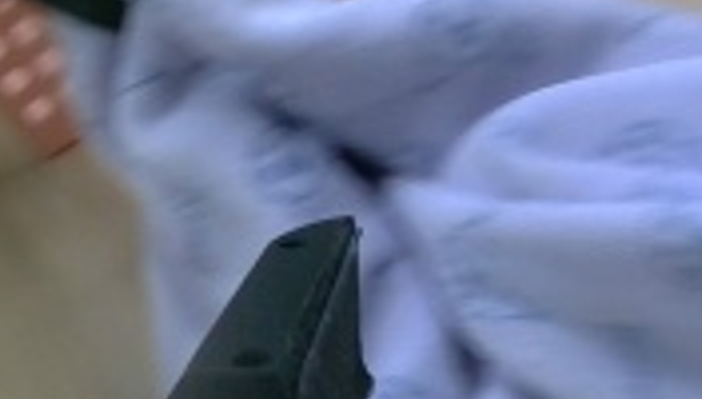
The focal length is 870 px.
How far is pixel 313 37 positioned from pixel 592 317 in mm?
100

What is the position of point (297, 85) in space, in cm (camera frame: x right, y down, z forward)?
(-1.3, -3.0, 23.7)

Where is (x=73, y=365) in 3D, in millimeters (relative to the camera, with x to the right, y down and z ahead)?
(-90, 55, 300)

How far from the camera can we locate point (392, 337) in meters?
0.231

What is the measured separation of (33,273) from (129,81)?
0.134 meters

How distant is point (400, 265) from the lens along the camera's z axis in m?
0.242

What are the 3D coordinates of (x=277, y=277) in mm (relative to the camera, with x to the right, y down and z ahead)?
(-7, 8, 93)

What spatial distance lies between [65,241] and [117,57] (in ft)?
0.430

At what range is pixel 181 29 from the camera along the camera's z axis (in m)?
0.231

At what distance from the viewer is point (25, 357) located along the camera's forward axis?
312mm

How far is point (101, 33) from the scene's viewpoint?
0.798ft

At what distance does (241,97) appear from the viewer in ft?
0.794

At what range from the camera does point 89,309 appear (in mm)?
318

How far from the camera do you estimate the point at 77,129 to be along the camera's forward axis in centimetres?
40.1

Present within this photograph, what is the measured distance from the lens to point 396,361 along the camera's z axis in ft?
0.743
